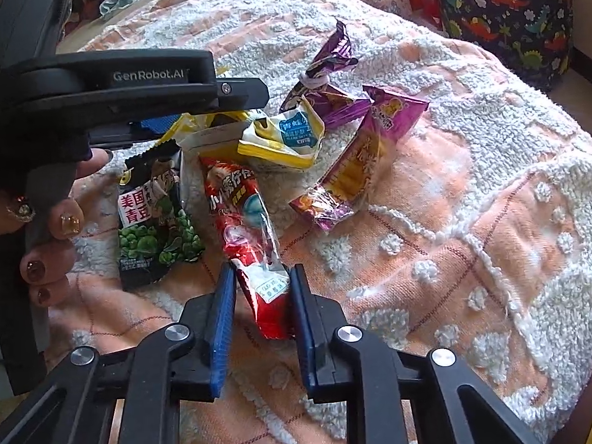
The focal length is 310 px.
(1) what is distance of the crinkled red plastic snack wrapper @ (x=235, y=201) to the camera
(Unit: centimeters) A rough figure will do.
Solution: The camera is separated from the crinkled red plastic snack wrapper @ (x=235, y=201) by 14 cm.
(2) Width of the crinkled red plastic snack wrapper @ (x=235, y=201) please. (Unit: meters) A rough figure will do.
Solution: For the crinkled red plastic snack wrapper @ (x=235, y=201), the width is 0.02 m.
